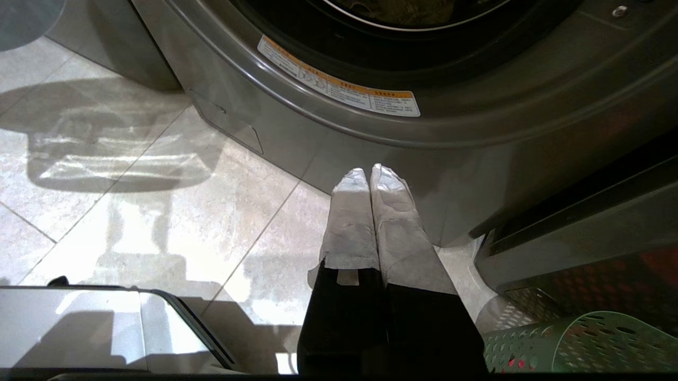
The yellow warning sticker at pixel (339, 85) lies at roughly forty-five centimetres from the camera.
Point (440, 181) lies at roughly forty-eight centimetres from the camera.
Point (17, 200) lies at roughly seventy-two centimetres from the camera.
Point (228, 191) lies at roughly seventy-six centimetres from the camera.
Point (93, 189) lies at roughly seventy-four centimetres from the camera.
